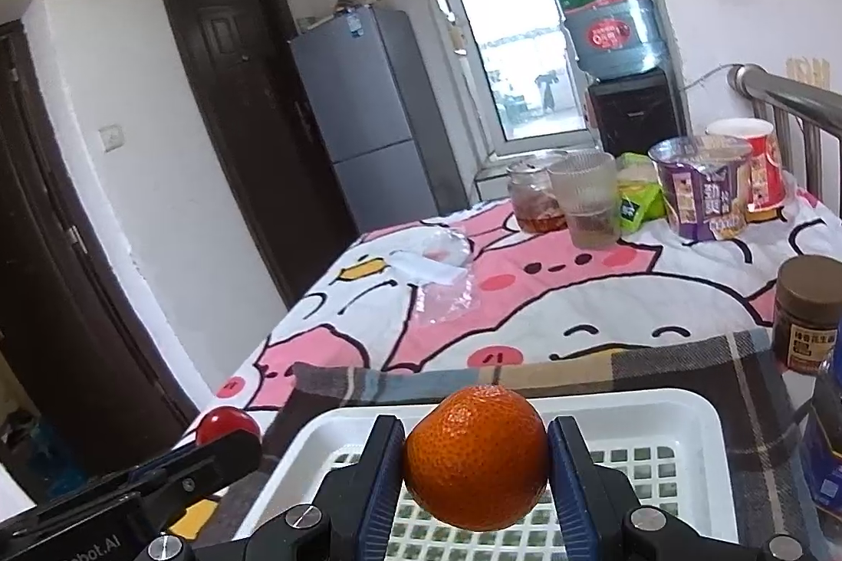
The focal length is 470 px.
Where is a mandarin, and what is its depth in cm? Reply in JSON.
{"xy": [475, 457], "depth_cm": 10.5}
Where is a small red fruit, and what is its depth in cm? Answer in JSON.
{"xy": [225, 419], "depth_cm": 17.6}
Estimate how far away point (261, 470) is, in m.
0.392
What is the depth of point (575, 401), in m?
0.314
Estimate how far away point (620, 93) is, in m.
1.084
